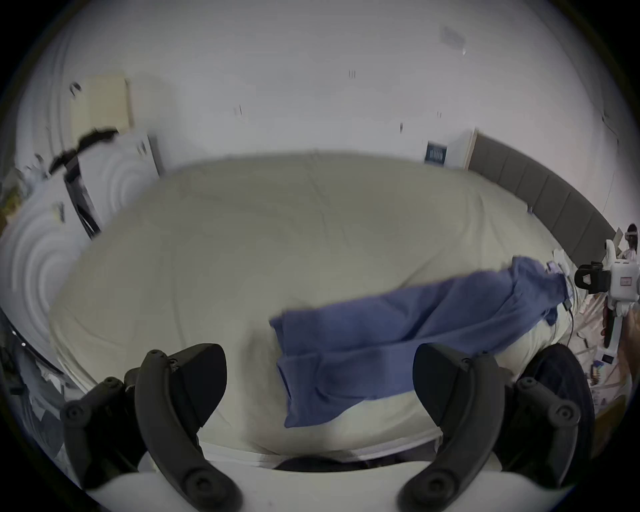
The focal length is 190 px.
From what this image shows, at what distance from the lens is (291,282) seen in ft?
0.984

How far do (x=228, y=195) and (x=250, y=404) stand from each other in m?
0.542

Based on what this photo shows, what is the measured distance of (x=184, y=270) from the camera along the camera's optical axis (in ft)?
1.004

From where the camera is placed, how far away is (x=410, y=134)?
3.152ft

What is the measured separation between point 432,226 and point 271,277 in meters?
0.415

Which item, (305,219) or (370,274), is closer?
(370,274)

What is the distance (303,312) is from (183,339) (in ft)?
0.629

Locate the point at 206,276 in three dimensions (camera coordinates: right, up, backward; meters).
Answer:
(-0.202, -0.036, -0.299)

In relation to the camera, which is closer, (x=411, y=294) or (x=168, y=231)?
(x=411, y=294)

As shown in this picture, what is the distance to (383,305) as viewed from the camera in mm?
262

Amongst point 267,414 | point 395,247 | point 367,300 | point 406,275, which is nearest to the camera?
point 267,414

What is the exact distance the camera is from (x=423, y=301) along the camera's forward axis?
267mm

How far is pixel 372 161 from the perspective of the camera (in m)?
0.867

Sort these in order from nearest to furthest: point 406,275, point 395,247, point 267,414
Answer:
1. point 267,414
2. point 406,275
3. point 395,247

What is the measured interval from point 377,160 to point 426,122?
0.515 m

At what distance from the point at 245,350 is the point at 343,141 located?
116.1 centimetres

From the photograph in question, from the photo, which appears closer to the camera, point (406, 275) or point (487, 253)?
point (406, 275)

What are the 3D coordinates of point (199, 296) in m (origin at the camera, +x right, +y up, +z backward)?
(-0.200, -0.066, -0.271)

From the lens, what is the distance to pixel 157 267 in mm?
307

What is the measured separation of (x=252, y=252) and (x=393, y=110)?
116.0cm

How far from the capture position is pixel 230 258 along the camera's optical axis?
332mm

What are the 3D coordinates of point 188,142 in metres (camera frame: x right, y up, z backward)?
(-0.861, 0.748, -0.899)

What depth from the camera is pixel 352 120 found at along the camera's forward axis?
91.3cm
